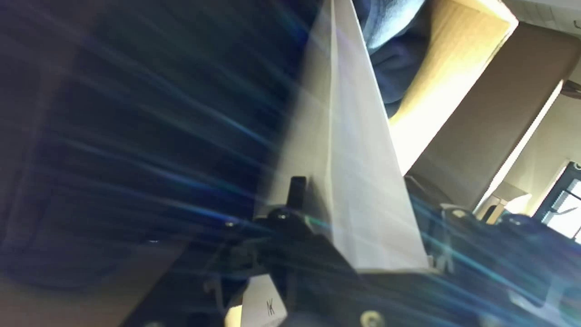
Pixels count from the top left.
- nearest pick (pixel <274, 53>, pixel <190, 297>): pixel <190, 297>
- camera-to-pixel <36, 236> distance (cm): 20.4
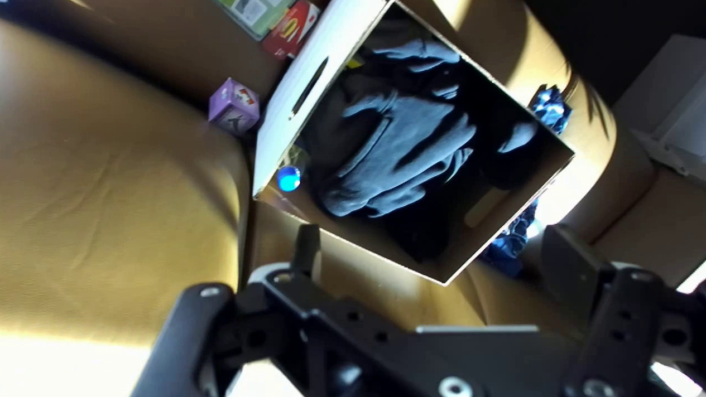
- nearest pick (pixel <651, 64>, the blue-capped bottle at <288, 178>): blue-capped bottle at <288, 178>
- camera-to-pixel <630, 247> distance (cm): 118.1
